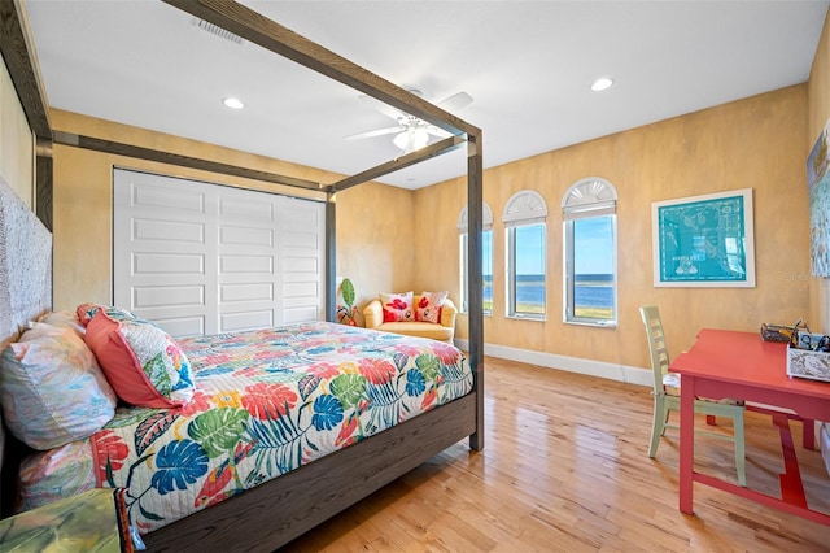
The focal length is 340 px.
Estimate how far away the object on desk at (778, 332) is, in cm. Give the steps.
Endpoints: (760, 331), (792, 335)
Physical size: about 22.5 cm
Apparent size = sqrt((792 - 760)^2 + (335 - 331)^2) = 32 px
Depth = focal length * physical size / apparent size = 340 * 22.5 / 32 = 239.1 cm
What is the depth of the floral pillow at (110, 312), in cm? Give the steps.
Endpoints: (78, 321), (134, 314)
Physical size: about 27.3 cm
Apparent size = sqrt((134 - 78)^2 + (321 - 314)^2) = 56 px
Depth = focal length * physical size / apparent size = 340 * 27.3 / 56 = 165.8 cm
